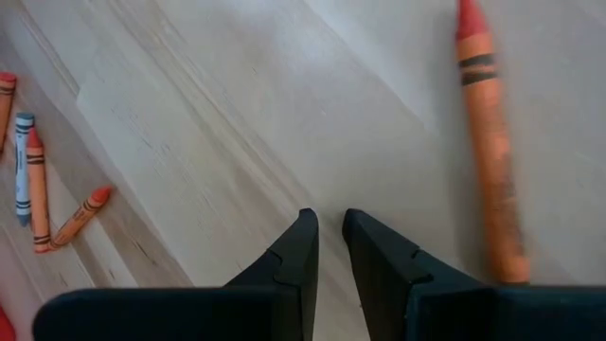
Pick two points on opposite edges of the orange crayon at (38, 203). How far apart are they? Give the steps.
True span ≈ 9.0 cm
Edge pixels: (33, 127), (42, 252)
Span in pixels = √((42 - 33)² + (252 - 127)²) = 125 px
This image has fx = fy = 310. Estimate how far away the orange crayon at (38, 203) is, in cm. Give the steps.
Distance from the camera = focal length × true span / span in pixels = 310 × 9.0 / 125 = 22.3 cm
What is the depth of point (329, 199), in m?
0.111
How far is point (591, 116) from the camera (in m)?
0.073
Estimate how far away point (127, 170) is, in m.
0.165
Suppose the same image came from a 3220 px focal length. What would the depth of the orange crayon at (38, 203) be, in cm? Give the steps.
Distance from the camera = focal length × true span / span in pixels = 3220 × 9.0 / 125 = 231.8 cm
